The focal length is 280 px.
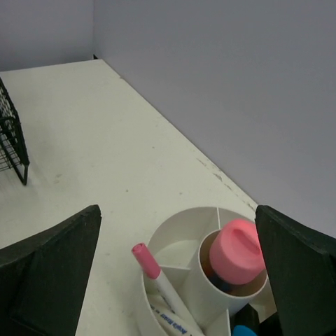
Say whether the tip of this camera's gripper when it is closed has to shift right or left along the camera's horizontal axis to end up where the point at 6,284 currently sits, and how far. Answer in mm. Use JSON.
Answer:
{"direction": "left", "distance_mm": 46}

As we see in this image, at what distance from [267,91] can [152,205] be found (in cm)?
22.2

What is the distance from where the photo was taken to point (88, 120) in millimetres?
495

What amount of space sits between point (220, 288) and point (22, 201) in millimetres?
274

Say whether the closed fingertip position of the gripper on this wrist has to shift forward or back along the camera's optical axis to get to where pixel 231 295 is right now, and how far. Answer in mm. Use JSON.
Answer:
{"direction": "forward", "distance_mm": 54}

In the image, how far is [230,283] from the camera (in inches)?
8.08

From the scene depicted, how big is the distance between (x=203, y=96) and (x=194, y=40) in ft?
0.29

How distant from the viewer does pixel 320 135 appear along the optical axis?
1.067 ft

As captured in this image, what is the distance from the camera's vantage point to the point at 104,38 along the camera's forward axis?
62.8 centimetres

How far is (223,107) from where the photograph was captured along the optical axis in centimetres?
42.8

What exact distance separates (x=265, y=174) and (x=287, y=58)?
6.43 inches

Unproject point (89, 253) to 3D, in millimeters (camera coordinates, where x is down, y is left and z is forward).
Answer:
(41, 38, 134)

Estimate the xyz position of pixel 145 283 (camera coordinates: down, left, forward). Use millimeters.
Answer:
(98, 19, 235)

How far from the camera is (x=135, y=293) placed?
305mm

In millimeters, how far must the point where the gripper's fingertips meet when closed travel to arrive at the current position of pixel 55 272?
69

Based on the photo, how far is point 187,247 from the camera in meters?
0.31

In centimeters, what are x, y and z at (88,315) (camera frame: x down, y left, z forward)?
(15.0, 8.1, 28.2)

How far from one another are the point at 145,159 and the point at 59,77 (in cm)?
27.8

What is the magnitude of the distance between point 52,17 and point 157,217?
49.1 cm

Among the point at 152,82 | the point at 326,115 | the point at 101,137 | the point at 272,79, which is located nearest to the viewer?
the point at 326,115

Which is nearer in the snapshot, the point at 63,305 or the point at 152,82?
the point at 63,305

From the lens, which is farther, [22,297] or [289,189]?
[289,189]

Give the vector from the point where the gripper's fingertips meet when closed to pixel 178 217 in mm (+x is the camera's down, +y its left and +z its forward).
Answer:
(27, -5, 132)

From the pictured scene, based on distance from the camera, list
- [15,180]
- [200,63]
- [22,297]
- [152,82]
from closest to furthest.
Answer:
[22,297]
[15,180]
[200,63]
[152,82]

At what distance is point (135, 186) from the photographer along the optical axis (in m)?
0.41

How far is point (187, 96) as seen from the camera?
18.94 inches

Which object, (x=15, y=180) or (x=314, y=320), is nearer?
(x=314, y=320)
